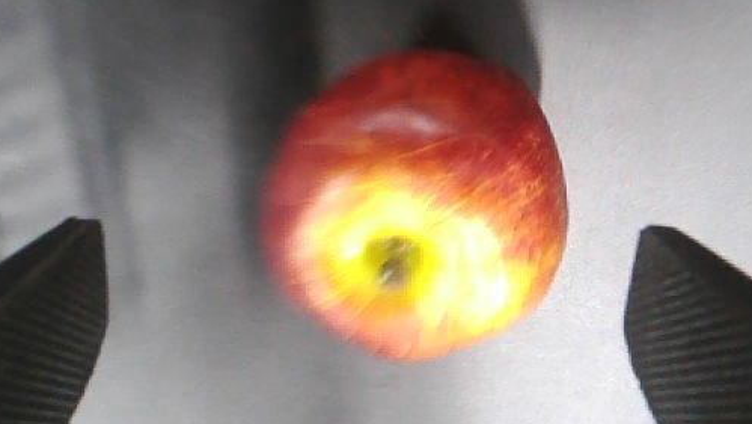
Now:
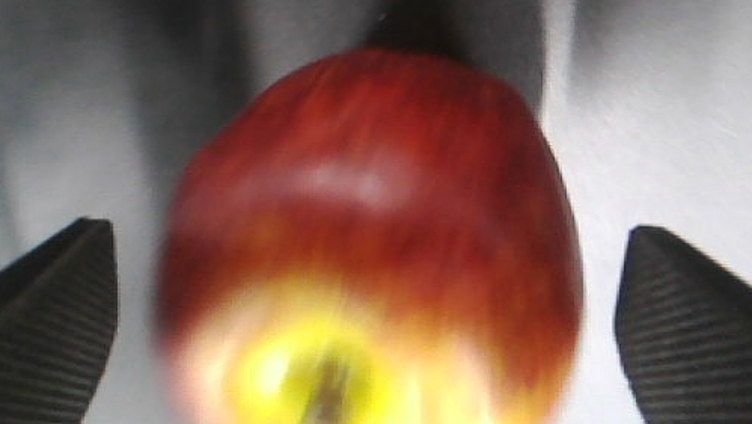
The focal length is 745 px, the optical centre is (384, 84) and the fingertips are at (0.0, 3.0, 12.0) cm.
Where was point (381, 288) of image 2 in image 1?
[434, 184]
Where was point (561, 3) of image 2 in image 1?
[551, 26]
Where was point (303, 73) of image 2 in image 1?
[375, 59]
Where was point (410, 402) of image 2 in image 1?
[451, 263]
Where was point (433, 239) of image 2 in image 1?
[467, 153]
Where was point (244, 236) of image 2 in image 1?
[344, 153]
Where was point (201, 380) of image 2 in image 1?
[308, 251]
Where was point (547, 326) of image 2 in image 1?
[542, 220]
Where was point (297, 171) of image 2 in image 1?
[378, 110]
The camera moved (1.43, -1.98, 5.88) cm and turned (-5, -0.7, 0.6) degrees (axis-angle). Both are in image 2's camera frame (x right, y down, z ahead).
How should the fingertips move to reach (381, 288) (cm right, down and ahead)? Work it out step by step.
In image 1: (434, 184)
Lens distortion: small
With the camera's turn undone = (434, 184) rotated by (5, 0.7, -0.6) degrees = (443, 118)
Disparity in y = 118 - 288 = -170 px
Pixels from centre = 118 - 84 = 34 px
Depth = (focal length × move down - pixels from centre × move ahead) / disparity = (745 × (-1.98) - 34 × 5.88) / (-170) = (-1475.1 - 199.92) / (-170) = -1675.02 / (-170) = 9.9 cm
Right of the camera = (x - centre x) × depth / focal length = (381 - 384) × 9.9 / 745 = 0.0 cm
Down from the camera = (y - centre y) × depth / focal length = (288 - 84) × 9.9 / 745 = 2.7 cm
From the fingertips = (right, down, depth) - fingertips = (0.0, 2.7, 9.9) - (0.0, 3.0, 12.0) = (0.0, -0.3, -2.1) cm
Between the fingers? maybe
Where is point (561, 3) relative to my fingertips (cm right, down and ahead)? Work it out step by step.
In image 1: (551, 26)
Lens distortion: small
With the camera's turn undone = (551, 26) rotated by (5, 0.7, -0.6) degrees = (561, -42)
Disparity in y = -42 - 3 = -45 px
Pixels from centre = -42 - 84 = -126 px
Depth = (focal length × move down - pixels from centre × move ahead) / disparity = (745 × (-1.98) - (-126) × 5.88) / (-45) = (-1475.1 - (-740.88)) / (-45) = -734.22 / (-45) = 16.3 cm
Right of the camera = (x - centre x) × depth / focal length = (561 - 384) × 16.3 / 745 = 3.9 cm
Down from the camera = (y - centre y) × depth / focal length = (3 - 84) × 16.3 / 745 = -1.8 cm
From the fingertips = (right, down, depth) - fingertips = (3.9, -1.8, 16.3) - (0.0, 3.0, 12.0) = (3.9, -4.8, 4.3) cm
Between the fingers? no
